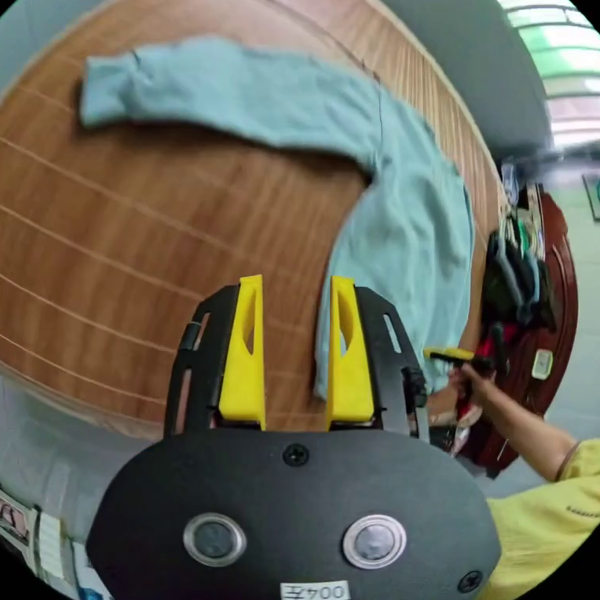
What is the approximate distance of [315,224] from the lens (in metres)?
0.317

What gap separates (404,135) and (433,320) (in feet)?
1.563

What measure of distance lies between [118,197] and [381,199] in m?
0.413

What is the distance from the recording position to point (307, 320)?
0.327 meters

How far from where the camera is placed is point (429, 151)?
45.0 centimetres

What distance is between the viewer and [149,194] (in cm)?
19.9

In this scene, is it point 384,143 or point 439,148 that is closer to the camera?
point 384,143

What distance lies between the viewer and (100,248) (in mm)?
180

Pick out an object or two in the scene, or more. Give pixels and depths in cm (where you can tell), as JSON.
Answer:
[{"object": "brown wood-grain table", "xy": [111, 236], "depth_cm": 18.5}, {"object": "dark red door", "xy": [563, 307]}, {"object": "bright window", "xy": [575, 64]}, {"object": "grey wall", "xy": [418, 16]}, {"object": "light blue cotton sweatshirt", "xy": [394, 213], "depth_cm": 39.9}]

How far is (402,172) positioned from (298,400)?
19.48 inches

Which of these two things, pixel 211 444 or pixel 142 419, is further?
pixel 142 419

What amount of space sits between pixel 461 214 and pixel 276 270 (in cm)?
67.6

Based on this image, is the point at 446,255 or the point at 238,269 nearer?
the point at 238,269

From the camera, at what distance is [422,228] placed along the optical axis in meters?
0.455

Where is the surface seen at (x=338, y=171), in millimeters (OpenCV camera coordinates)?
(67, -213, 329)

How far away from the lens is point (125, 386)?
20.5cm

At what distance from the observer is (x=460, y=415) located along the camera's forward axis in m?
0.929

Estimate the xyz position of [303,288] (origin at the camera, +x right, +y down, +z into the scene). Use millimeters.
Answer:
(5, -16, 318)
